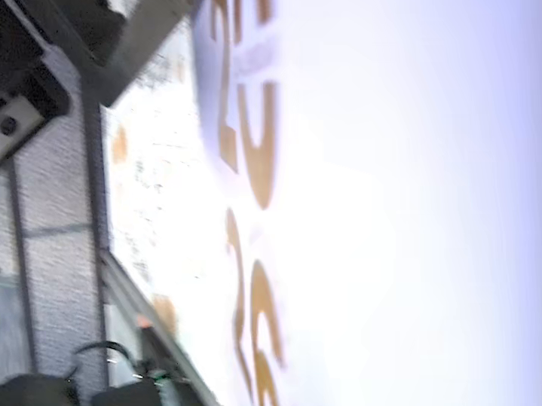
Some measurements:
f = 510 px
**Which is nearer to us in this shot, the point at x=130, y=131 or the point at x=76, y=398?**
point at x=76, y=398

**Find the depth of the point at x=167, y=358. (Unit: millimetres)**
451

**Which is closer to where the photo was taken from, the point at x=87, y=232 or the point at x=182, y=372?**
point at x=182, y=372

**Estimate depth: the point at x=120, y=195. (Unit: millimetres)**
559

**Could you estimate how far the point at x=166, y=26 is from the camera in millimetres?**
138

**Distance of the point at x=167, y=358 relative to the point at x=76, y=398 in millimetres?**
77

